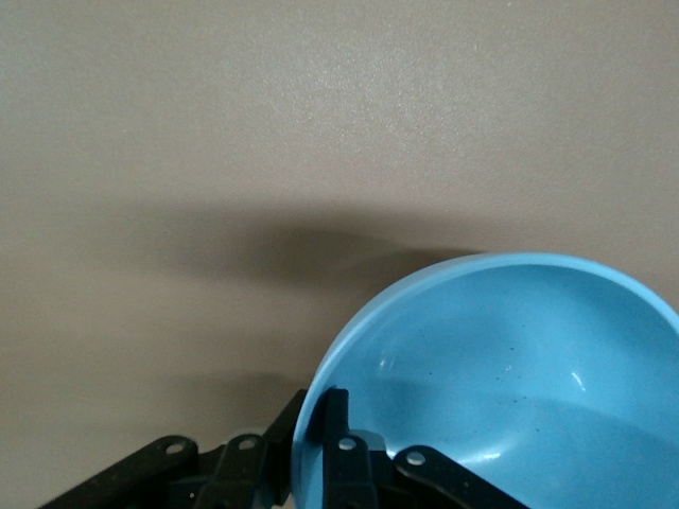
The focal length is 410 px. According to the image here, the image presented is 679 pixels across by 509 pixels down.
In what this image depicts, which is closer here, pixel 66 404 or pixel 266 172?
pixel 266 172

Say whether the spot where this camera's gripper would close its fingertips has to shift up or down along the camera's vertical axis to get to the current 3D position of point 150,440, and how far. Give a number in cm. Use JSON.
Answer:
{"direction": "down", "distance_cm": 2.4}

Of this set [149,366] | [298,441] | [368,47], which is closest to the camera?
[298,441]

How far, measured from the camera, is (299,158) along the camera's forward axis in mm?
163

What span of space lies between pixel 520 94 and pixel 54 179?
189mm

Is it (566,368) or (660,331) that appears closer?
(660,331)

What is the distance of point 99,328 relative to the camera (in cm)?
18.1

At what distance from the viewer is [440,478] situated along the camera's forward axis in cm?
10.1

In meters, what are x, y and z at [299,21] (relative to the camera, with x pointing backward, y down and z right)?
(-0.152, -0.089, -0.016)

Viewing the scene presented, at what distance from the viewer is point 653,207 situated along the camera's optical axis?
0.163m

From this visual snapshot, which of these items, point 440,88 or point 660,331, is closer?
point 660,331

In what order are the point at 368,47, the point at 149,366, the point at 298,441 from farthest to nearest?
the point at 149,366, the point at 368,47, the point at 298,441

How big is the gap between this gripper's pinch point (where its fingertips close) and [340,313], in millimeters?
42

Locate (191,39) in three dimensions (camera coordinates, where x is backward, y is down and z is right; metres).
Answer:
(-0.154, -0.083, -0.057)

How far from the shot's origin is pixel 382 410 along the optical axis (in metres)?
0.168

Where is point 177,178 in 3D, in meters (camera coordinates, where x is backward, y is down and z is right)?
(-0.166, -0.033, -0.067)

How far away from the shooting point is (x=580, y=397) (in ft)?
0.519

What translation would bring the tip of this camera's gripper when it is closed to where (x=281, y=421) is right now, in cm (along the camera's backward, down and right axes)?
(3.0, -0.9, -1.0)

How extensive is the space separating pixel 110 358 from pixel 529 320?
179 mm

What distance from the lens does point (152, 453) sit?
0.365 ft

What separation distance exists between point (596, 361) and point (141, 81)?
203 mm

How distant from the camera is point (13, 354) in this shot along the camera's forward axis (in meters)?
0.185

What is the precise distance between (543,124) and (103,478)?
18.2 cm

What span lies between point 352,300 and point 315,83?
3.47 inches

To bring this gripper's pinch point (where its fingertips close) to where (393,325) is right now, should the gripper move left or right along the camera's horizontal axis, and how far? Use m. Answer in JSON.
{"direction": "right", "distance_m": 0.029}

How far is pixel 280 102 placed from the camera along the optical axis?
159 millimetres

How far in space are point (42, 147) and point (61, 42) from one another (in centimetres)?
4.1
